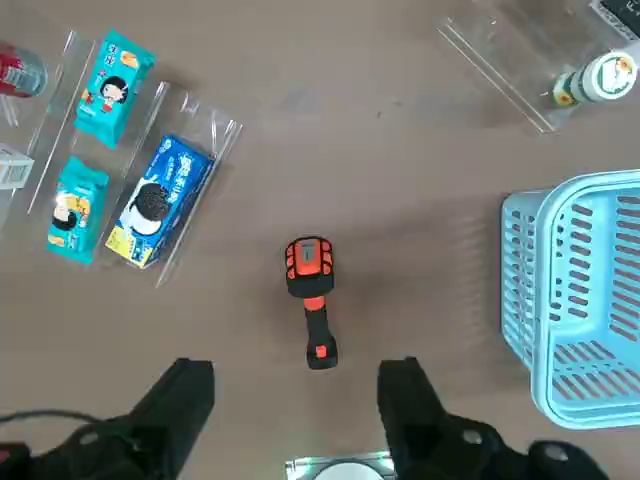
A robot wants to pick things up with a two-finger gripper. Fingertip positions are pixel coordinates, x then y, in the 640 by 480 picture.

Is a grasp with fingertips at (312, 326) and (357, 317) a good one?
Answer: No

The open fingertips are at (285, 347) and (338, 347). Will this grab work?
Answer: No

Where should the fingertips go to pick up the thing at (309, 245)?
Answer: [[298, 307], [331, 302]]

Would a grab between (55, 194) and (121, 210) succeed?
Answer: Yes

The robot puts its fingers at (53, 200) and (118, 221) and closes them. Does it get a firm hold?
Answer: Yes

